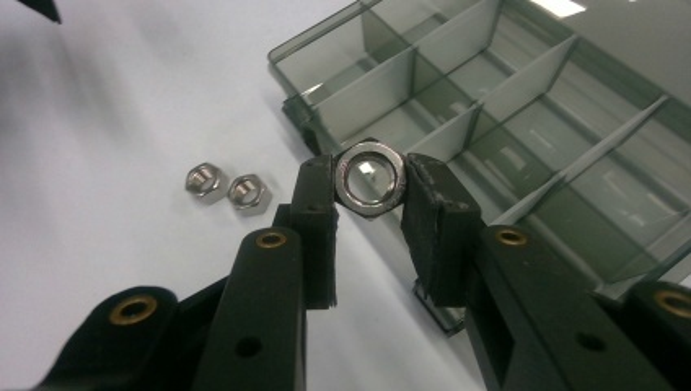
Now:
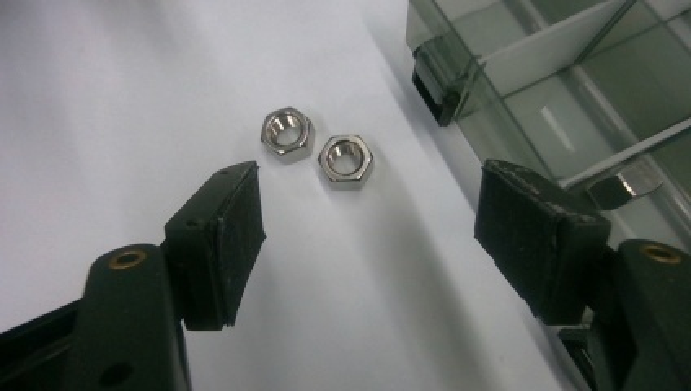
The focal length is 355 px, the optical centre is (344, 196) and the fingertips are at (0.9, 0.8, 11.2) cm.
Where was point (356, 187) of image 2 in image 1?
[260, 211]
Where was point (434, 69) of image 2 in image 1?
[292, 117]
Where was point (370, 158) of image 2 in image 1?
[264, 189]
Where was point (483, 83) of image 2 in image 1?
[319, 122]
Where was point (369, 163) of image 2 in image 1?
[263, 192]
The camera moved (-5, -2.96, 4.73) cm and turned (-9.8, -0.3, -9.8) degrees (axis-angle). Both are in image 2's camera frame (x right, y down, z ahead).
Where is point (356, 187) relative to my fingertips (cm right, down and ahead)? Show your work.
In image 1: (260, 211)
Lens distortion: small
With the camera's turn undone = (260, 211) rotated by (9.8, 0.3, 9.8) degrees = (265, 136)
Disparity in x = 265 − 356 = -91 px
Pixels from centre = 265 − 344 = -79 px
Depth = (focal length × move right − pixels from centre × move ahead) / disparity = (355 × (-5) − (-79) × 4.73) / (-91) = (-1775 − (-373.67)) / (-91) = -1401.33 / (-91) = 15.4 cm
Right of the camera = (x − centre x) × depth / focal length = (356 − 344) × 15.4 / 355 = 0.5 cm
Down from the camera = (y − centre y) × depth / focal length = (187 − 196) × 15.4 / 355 = -0.4 cm
Offset = (right, down, depth) − fingertips = (0.5, -0.4, 15.4) − (0.9, 0.8, 11.2) = (-0.4, -1.2, 4.2) cm
Between the fingers? no
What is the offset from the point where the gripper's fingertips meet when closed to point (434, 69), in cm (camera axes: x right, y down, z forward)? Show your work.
In image 1: (292, 117)
Lens distortion: small
With the camera's turn undone = (292, 117) rotated by (9.8, 0.3, 9.8) degrees = (311, 42)
Disparity in x = 311 − 434 = -123 px
Pixels from centre = 311 − 344 = -33 px
Depth = (focal length × move right − pixels from centre × move ahead) / disparity = (355 × (-5) − (-33) × 4.73) / (-123) = (-1775 − (-156.09)) / (-123) = -1618.91 / (-123) = 13.2 cm
Right of the camera = (x − centre x) × depth / focal length = (434 − 344) × 13.2 / 355 = 3.3 cm
Down from the camera = (y − centre y) × depth / focal length = (69 − 196) × 13.2 / 355 = -4.7 cm
Offset = (right, down, depth) − fingertips = (3.3, -4.7, 13.2) − (0.9, 0.8, 11.2) = (2.4, -5.5, 2.0) cm
Between the fingers? no
